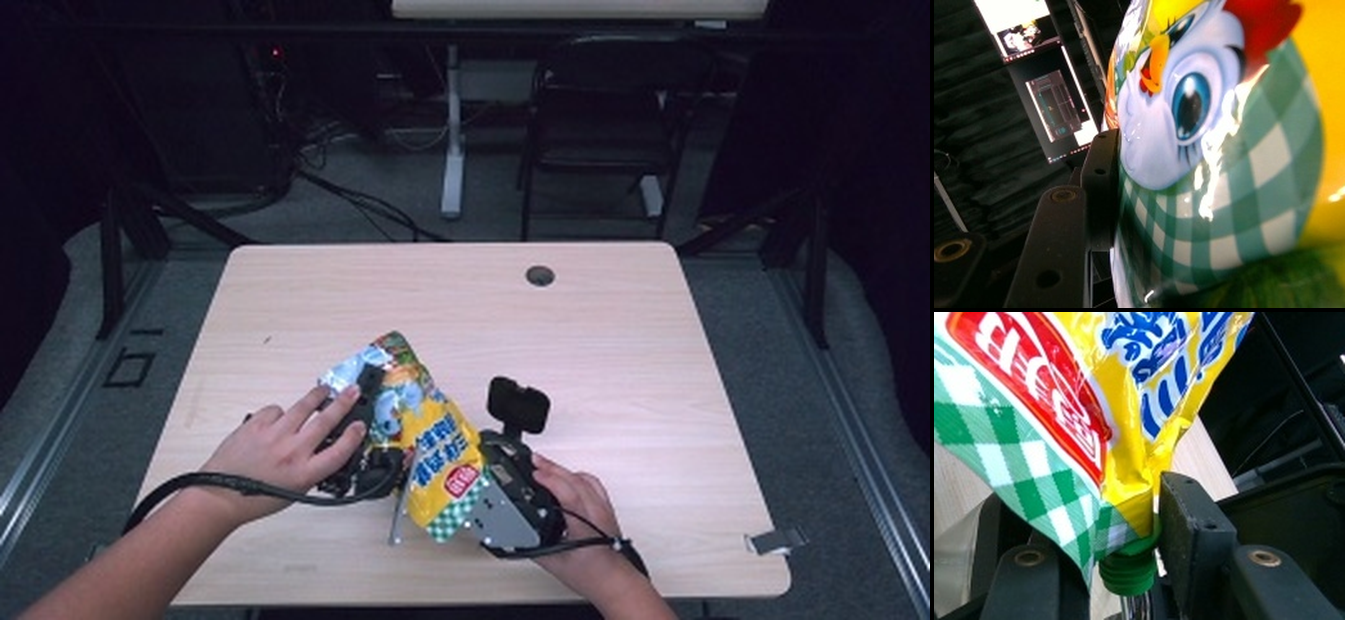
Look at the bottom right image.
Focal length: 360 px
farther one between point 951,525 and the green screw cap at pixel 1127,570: Point 951,525.
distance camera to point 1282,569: 2.8 inches.
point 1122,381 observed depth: 3.1 inches.
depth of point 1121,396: 3.1 inches.
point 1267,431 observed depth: 75.6 inches.
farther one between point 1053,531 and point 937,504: Point 937,504.
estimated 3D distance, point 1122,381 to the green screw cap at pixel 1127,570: 2.0 inches.
